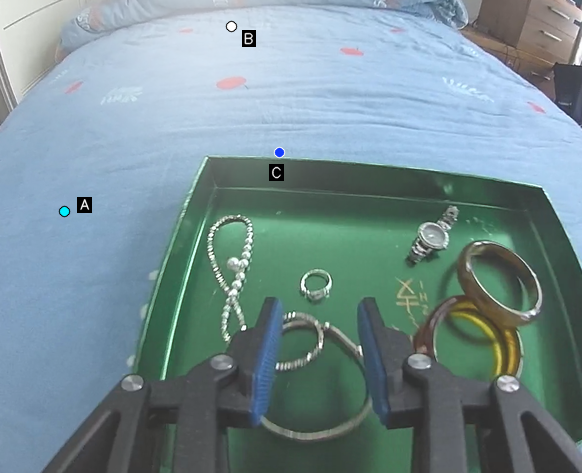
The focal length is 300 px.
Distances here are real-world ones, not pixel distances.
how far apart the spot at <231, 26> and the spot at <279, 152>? 567mm
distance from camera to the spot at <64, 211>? 236mm
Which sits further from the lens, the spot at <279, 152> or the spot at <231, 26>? the spot at <231, 26>
